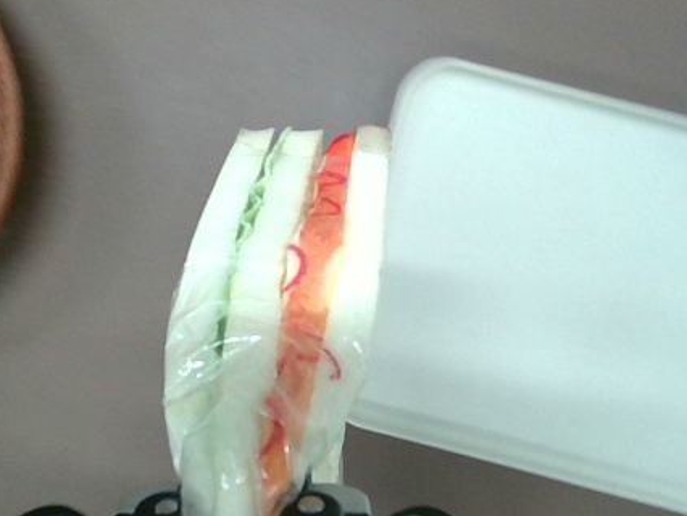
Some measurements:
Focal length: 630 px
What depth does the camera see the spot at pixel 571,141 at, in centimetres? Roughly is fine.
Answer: 44 cm.
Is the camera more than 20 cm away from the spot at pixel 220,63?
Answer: Yes.
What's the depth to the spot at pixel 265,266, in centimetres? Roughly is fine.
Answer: 14 cm.
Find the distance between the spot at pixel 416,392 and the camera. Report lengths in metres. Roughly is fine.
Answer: 0.45 m.
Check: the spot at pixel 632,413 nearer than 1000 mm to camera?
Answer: Yes.
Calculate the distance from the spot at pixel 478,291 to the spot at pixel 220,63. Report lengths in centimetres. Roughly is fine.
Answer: 24 cm.
